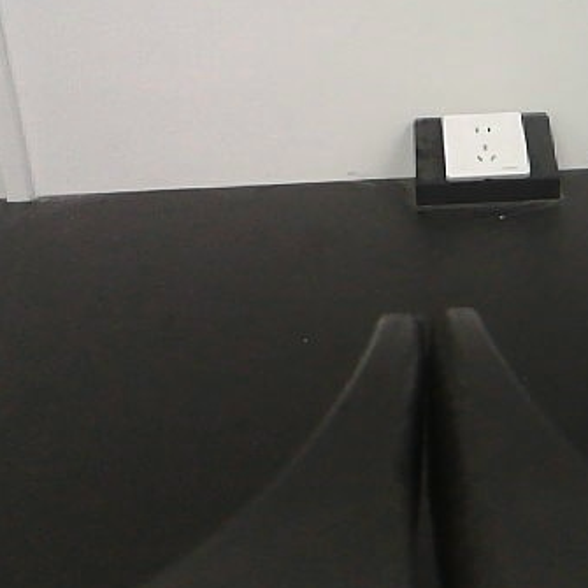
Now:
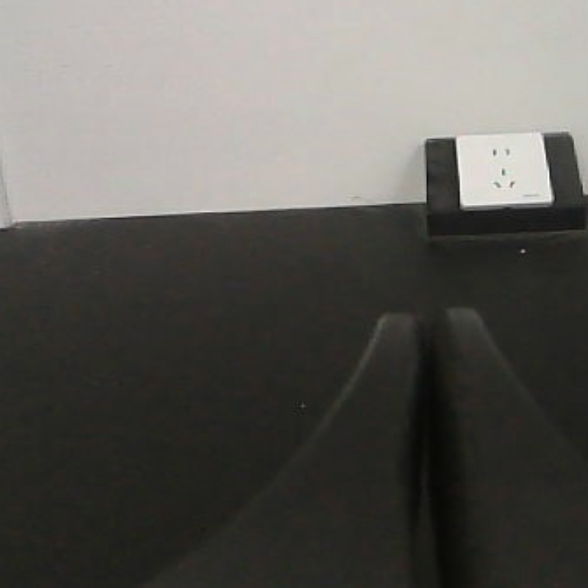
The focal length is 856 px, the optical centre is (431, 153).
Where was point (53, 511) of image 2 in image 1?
[98, 425]
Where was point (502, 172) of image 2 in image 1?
[484, 148]
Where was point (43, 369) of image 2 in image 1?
[77, 316]
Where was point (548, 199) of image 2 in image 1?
[525, 171]
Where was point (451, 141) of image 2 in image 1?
[438, 120]
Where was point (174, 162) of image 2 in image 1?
[184, 140]
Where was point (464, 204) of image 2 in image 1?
[449, 176]
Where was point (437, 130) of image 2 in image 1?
[425, 110]
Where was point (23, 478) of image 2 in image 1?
[69, 400]
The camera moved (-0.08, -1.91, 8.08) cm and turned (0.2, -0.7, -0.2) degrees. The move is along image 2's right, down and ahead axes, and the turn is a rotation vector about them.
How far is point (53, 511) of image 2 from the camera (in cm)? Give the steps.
Match in image 1: (98, 425)
Lens distortion: small
Corrected for the turn = (98, 425) rotated by (-0.2, 0.7, 0.2) degrees = (109, 426)
Parallax in y = 426 - 511 = -85 px
Pixels from centre = 426 - 153 = 273 px
Depth = (focal length * move down - pixels from centre * move ahead) / parallax = (856 * (-1.91) - 273 * 8.08) / (-85) = (-1634.96 - 2205.84) / (-85) = -3840.8 / (-85) = 45.2 cm
